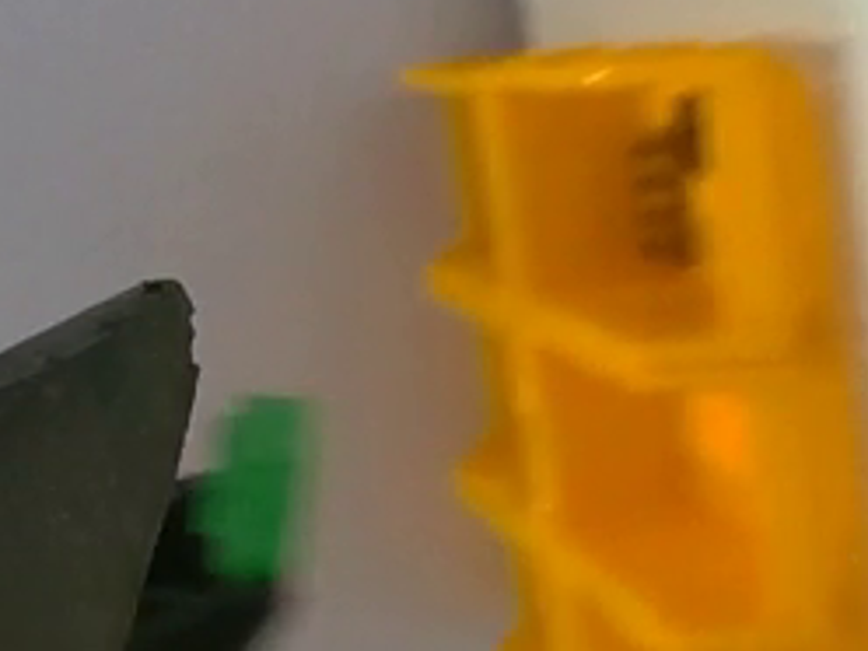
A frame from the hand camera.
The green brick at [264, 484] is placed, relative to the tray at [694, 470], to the left in this shot.
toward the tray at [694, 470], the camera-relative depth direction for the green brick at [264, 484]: farther
